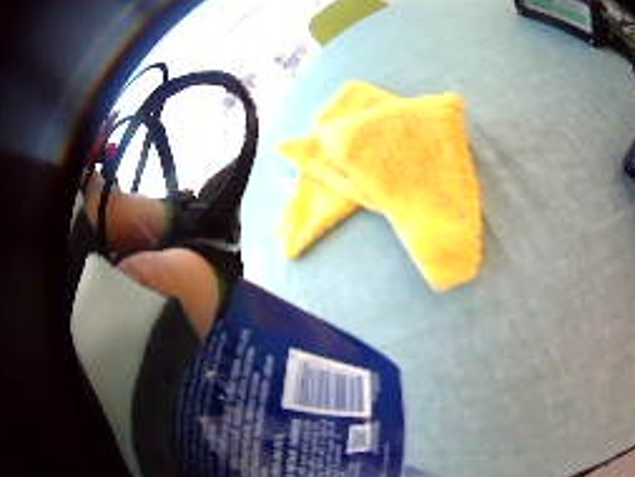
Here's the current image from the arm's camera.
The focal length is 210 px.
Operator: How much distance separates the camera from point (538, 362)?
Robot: about 5.6cm
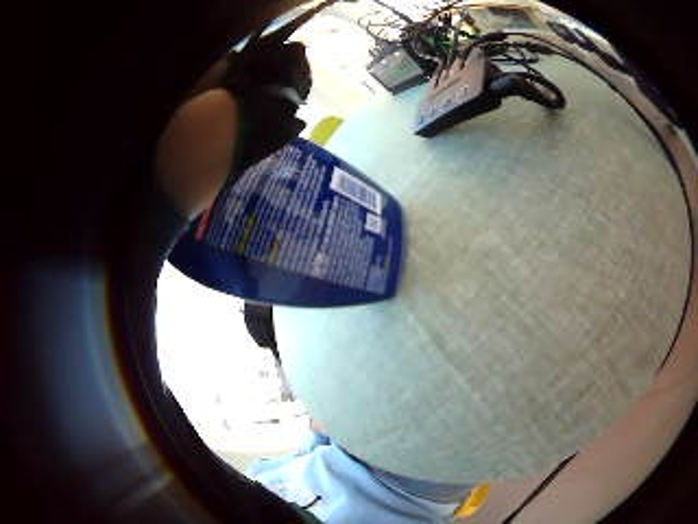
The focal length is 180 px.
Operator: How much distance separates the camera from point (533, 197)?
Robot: about 7.9cm
